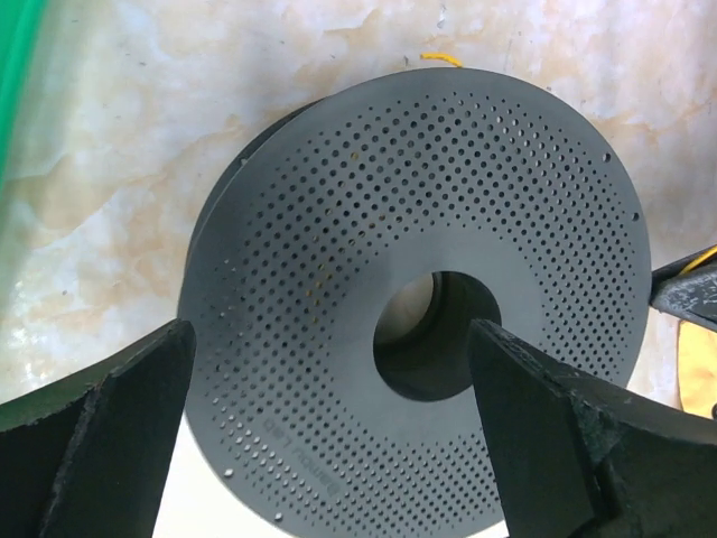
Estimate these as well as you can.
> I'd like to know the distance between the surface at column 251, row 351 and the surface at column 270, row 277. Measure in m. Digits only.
0.028
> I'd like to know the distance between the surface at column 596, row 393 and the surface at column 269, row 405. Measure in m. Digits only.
0.121
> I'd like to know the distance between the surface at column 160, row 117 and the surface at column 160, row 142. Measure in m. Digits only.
0.011
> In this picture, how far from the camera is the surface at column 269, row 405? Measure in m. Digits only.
0.180
